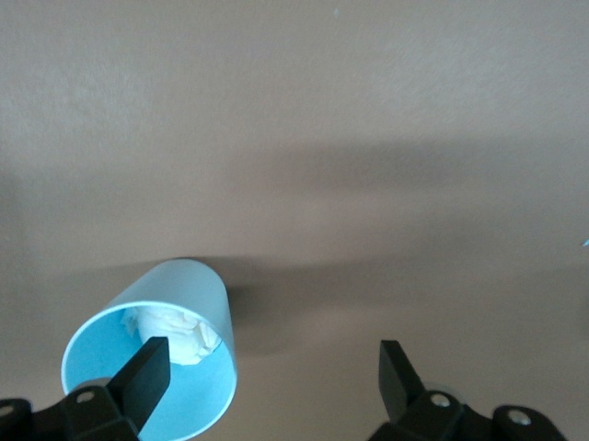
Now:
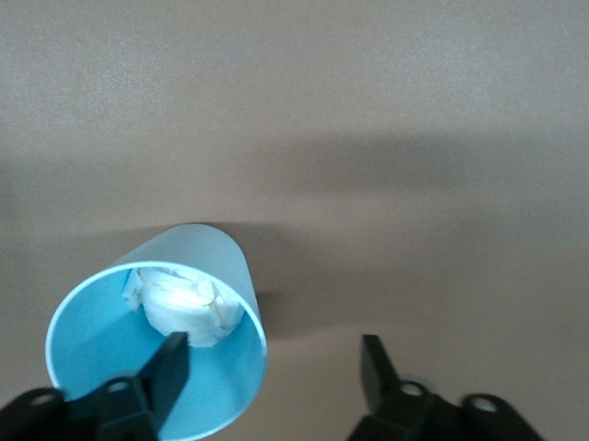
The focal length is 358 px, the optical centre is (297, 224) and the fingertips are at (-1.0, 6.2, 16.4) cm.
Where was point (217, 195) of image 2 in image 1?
[205, 222]
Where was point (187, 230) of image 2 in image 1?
[174, 265]
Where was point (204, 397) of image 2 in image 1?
[188, 405]
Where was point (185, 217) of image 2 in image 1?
[174, 251]
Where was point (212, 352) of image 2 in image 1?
[195, 368]
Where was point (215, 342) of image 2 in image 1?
[199, 360]
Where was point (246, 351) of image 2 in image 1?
[223, 367]
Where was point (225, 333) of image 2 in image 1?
[207, 353]
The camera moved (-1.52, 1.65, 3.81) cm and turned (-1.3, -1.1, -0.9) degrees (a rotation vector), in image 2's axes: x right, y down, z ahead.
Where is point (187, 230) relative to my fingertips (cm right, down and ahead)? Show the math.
In image 1: (174, 265)
Lens distortion: small
Corrected for the turn = (174, 265) rotated by (1.3, 1.1, 0.9) degrees = (181, 255)
Shift in y = 255 - 230 = 25 px
Pixels from centre = 255 - 224 = 31 px
Depth = (focal length × move down - pixels from centre × move ahead) / shift = (358 × 1.65 - 31 × 3.81) / 25 = (590.7 - 118.11) / 25 = 472.59 / 25 = 18.9 cm
Right of the camera = (x - centre x) × depth / focal length = (187 - 297) × 18.9 / 358 = -5.8 cm
Down from the camera = (y - centre y) × depth / focal length = (230 - 224) × 18.9 / 358 = 0.3 cm
Offset = (right, down, depth) - fingertips = (-5.8, 0.3, 18.9) - (-1.0, 6.2, 16.4) = (-4.8, -5.9, 2.5) cm
Between the fingers? no
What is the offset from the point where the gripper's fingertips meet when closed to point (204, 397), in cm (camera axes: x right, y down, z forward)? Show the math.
In image 1: (188, 405)
Lens distortion: small
Corrected for the turn = (188, 405) rotated by (1.3, 1.1, 0.9) degrees = (194, 392)
Shift in x = 194 - 204 = -10 px
Pixels from centre = 194 - 297 = -103 px
Depth = (focal length × move right - pixels from centre × move ahead) / shift = (358 × (-1.52) - (-103) × 3.81) / (-10) = (-544.16 - (-392.43)) / (-10) = -151.73 / (-10) = 15.2 cm
Right of the camera = (x - centre x) × depth / focal length = (204 - 297) × 15.2 / 358 = -3.9 cm
Down from the camera = (y - centre y) × depth / focal length = (397 - 224) × 15.2 / 358 = 7.3 cm
Offset = (right, down, depth) - fingertips = (-3.9, 7.3, 15.2) - (-1.0, 6.2, 16.4) = (-2.9, 1.1, -1.2) cm
Between the fingers? maybe
